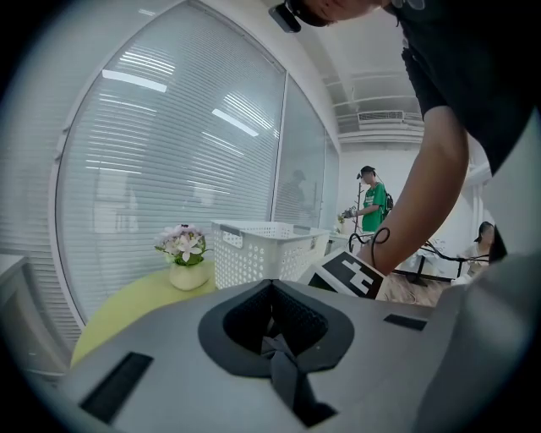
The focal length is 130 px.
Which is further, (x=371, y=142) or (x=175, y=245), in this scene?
(x=371, y=142)

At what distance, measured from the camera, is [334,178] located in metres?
2.160

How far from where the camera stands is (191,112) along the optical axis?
1.393 ft

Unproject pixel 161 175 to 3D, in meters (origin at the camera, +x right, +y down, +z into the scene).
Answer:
(-0.431, -0.163, 0.398)

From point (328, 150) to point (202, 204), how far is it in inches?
79.22

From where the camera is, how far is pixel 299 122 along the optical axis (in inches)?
42.48

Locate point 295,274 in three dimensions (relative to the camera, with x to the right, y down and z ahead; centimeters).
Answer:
(5.8, 13.6, 28.3)

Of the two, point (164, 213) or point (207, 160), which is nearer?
point (164, 213)

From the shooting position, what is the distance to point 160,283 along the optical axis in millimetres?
312

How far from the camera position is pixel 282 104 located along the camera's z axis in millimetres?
851

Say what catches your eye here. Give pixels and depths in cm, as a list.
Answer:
- basket (261, 249): 22.3 cm

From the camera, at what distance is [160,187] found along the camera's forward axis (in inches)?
15.87

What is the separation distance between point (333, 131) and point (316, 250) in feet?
8.407

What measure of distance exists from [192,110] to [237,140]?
0.912 feet

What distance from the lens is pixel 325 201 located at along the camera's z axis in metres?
1.844

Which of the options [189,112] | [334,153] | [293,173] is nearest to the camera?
[189,112]

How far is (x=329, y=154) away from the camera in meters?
1.836

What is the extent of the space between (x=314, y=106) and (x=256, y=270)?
197.9 cm
